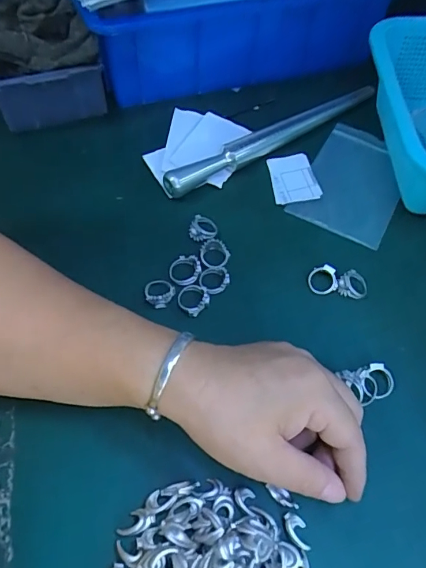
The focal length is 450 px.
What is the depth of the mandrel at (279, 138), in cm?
39.4
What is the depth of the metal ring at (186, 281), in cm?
32.9
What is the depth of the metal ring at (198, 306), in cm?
31.8
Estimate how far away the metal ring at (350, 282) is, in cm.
32.8
